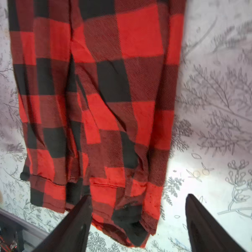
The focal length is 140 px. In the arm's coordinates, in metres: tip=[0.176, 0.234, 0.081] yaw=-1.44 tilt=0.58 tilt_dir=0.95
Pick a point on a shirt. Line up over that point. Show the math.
Shirt: pixel (102, 98)
Where the gripper would land: (162, 168)
Error right in the image ≈ -0.063 m
Error up in the image ≈ 0.070 m
Image right, in the arm's axes = (cos(yaw), sin(yaw)) = (cos(-1.44), sin(-1.44)) = (0.130, -0.991)
Image up, in the arm's axes = (-sin(yaw), cos(yaw)) = (0.991, 0.130)
Move = error right × image right + error up × image up = -0.063 × (0.130, -0.991) + 0.070 × (0.991, 0.130) = (0.061, 0.072) m
New position = tip + move = (0.176, 0.234) + (0.061, 0.072) = (0.237, 0.306) m
Distance to move = √(0.061² + 0.072²) = 0.094 m
Lined up already (within 0.02 m)? 0.094 ≥ 0.02, so no
